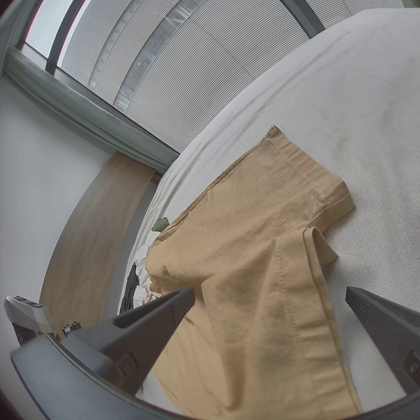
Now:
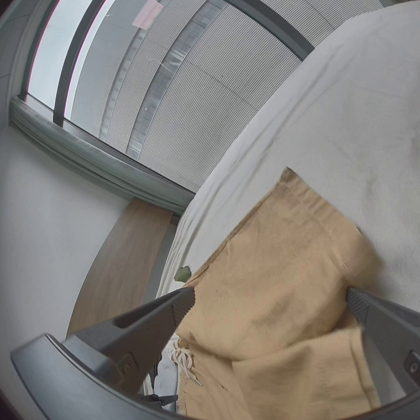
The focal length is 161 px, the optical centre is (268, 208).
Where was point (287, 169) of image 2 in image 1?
[274, 127]
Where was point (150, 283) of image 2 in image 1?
[126, 238]
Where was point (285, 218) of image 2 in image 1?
[266, 166]
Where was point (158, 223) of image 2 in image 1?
[138, 179]
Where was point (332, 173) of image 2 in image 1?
[312, 132]
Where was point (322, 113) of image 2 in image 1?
[315, 85]
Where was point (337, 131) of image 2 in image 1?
[324, 100]
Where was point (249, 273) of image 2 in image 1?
[226, 212]
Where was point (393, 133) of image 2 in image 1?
[370, 105]
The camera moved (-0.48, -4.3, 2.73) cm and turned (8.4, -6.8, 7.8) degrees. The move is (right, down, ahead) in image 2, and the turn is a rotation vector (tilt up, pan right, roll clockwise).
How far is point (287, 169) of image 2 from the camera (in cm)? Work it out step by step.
Match in image 1: (274, 127)
Lens distortion: too large to triangulate
Depth by eye ≈ 26.3 cm
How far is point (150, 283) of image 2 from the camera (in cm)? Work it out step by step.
Match in image 1: (126, 238)
Lens distortion: too large to triangulate
Depth by eye ≈ 87.1 cm
